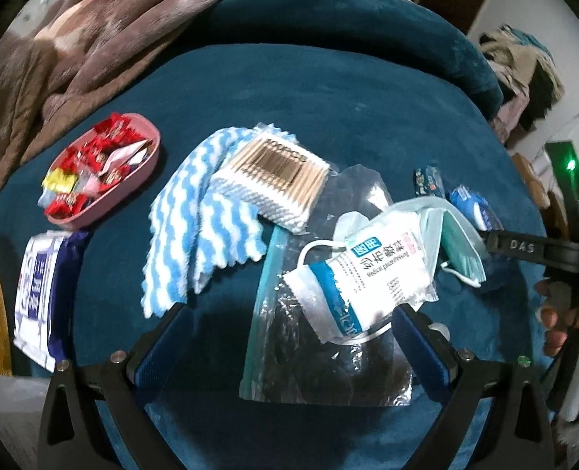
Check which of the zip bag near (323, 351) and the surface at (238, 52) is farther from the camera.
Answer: the surface at (238, 52)
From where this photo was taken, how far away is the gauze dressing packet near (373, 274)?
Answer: 14 cm
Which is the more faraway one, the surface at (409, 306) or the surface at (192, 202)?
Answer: the surface at (192, 202)
